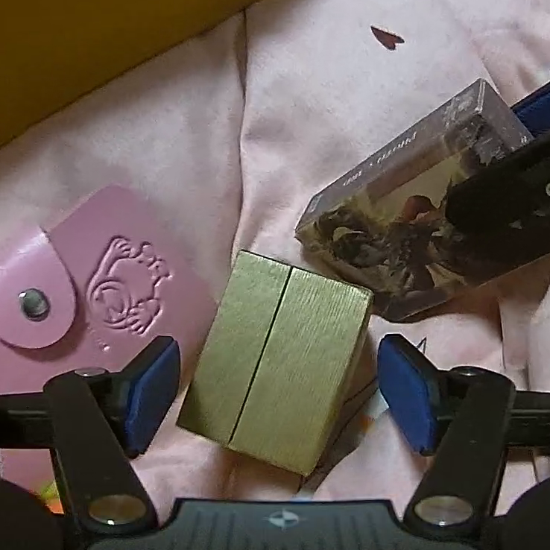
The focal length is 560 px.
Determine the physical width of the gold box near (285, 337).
4.3 centimeters.

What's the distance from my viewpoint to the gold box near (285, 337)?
15.9 centimeters.

